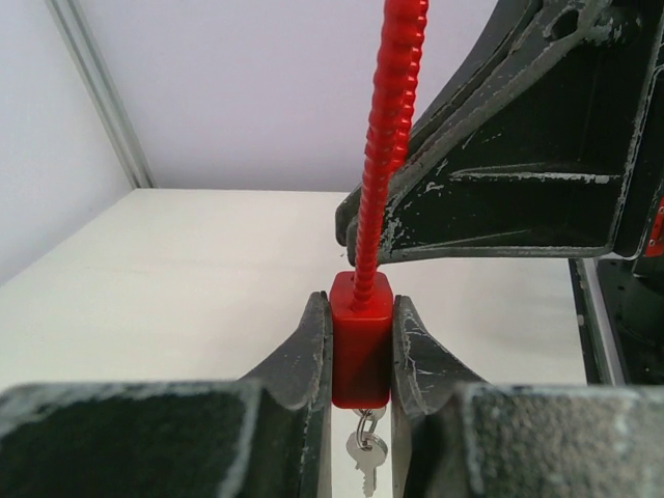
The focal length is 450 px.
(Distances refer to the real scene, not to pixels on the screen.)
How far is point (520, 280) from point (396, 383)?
1.412ft

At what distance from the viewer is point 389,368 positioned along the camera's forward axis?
118 millimetres

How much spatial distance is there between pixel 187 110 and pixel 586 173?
2.382 feet

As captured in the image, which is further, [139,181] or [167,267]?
[139,181]

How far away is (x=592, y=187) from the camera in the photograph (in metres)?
0.121

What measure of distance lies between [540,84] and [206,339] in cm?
42.6

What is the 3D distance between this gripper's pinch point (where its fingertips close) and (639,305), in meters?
0.311

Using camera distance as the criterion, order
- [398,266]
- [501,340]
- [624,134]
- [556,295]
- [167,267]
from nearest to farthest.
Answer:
1. [624,134]
2. [501,340]
3. [556,295]
4. [398,266]
5. [167,267]

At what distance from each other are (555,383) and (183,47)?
26.21 inches

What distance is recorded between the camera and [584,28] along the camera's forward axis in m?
0.102

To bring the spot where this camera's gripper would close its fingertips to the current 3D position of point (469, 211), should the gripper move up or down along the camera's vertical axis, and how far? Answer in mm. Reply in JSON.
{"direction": "up", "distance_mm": 29}

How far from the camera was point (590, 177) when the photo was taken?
0.387 ft

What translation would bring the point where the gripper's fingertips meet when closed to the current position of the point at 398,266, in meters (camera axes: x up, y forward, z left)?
(-0.002, 0.374, -0.068)

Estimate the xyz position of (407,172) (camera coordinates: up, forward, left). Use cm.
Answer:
(2.1, 11.9, -2.1)

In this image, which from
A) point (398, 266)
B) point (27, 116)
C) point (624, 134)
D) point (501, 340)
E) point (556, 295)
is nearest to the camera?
point (624, 134)

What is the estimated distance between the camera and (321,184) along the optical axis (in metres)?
0.754

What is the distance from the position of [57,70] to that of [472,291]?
2.218 ft

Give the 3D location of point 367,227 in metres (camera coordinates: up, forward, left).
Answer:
(0.005, 0.100, -0.008)

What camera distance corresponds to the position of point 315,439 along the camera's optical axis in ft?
0.200

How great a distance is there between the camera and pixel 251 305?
0.507 metres

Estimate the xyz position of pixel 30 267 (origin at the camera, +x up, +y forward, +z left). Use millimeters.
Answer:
(-25, 657, 415)

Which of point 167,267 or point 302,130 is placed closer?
point 167,267

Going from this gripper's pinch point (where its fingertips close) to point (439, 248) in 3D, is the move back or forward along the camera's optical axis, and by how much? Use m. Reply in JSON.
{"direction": "back", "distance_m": 0.022}

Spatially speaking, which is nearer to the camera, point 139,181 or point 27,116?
point 27,116

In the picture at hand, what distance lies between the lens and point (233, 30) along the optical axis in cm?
64.8

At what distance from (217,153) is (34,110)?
25.3cm

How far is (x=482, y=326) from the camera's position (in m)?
0.425
